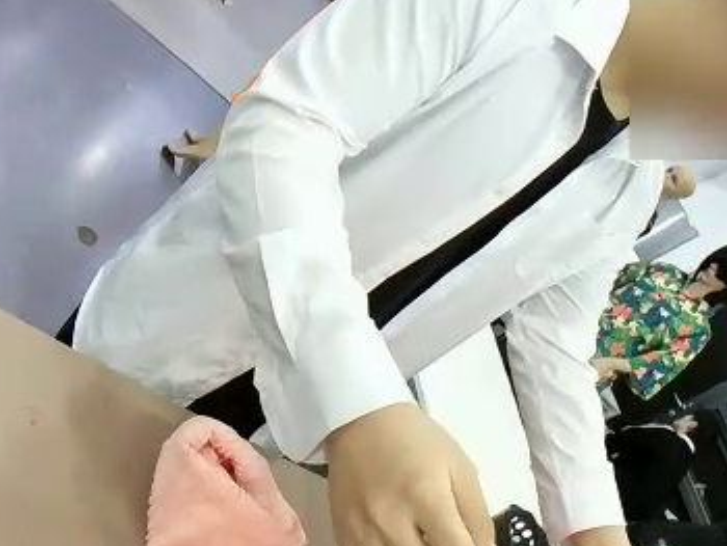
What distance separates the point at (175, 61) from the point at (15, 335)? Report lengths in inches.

The distance is about 118.0 in.

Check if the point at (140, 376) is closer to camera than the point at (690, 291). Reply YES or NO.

YES

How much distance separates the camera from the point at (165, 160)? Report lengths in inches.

Around 114.7 in.

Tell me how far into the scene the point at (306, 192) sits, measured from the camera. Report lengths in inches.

Roughly 25.0 in from the viewpoint.

